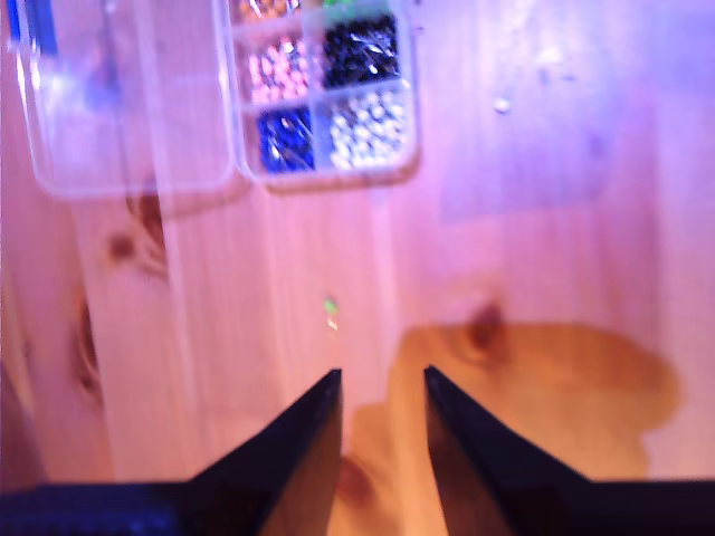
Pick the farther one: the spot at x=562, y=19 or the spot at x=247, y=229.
The spot at x=247, y=229.
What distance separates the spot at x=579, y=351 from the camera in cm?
Approximately 16.9 centimetres.
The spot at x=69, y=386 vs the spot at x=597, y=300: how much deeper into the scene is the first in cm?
Approximately 7.8 centimetres.
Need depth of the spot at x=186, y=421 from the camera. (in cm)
Approximately 22.4 centimetres.
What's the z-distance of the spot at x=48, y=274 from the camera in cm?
Approximately 23.8 centimetres.
